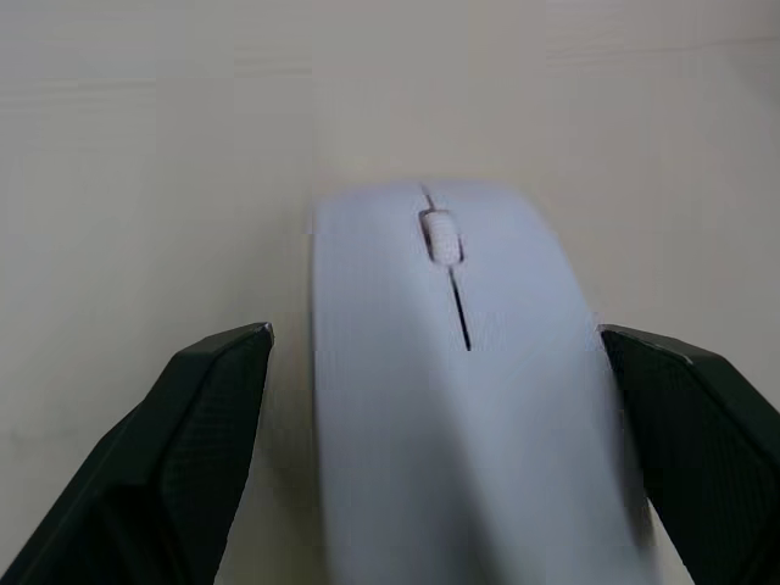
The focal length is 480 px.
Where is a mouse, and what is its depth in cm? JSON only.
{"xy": [469, 438], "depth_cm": 7.0}
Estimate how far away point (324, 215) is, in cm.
10.4
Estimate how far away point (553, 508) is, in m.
0.07
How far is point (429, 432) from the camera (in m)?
0.07
